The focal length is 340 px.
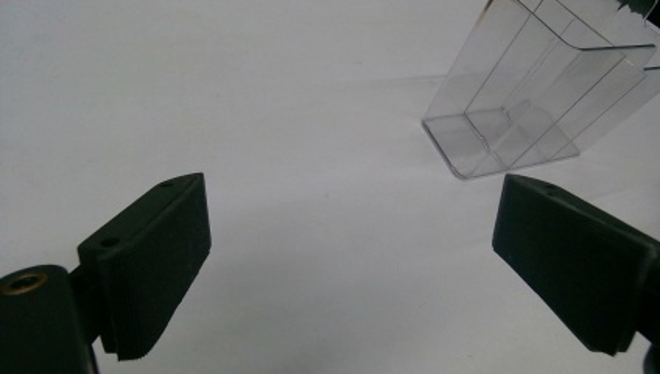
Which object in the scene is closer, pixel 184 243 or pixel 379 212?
pixel 184 243

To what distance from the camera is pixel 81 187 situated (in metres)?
0.175

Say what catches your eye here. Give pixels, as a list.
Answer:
- clear divided box [537, 100]

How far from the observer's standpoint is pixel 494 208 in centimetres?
22.2

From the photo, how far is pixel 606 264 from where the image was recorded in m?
0.068

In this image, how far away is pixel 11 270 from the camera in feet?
0.484

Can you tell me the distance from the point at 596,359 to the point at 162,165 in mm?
258

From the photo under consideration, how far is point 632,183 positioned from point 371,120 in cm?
21.6

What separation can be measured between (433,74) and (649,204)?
194 millimetres

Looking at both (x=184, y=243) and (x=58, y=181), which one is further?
(x=58, y=181)

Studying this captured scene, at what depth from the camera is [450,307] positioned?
0.177m

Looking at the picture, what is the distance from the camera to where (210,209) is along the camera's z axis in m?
0.183

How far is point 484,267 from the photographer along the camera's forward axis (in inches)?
7.69

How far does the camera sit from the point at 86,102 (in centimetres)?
20.7

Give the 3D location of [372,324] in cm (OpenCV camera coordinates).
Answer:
(2.1, 6.7, 16.4)

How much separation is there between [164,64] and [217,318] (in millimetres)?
183

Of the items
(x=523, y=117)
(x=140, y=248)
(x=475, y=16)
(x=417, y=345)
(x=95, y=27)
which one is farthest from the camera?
(x=475, y=16)

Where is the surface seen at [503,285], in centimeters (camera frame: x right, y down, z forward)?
(9.8, 5.6, 19.1)
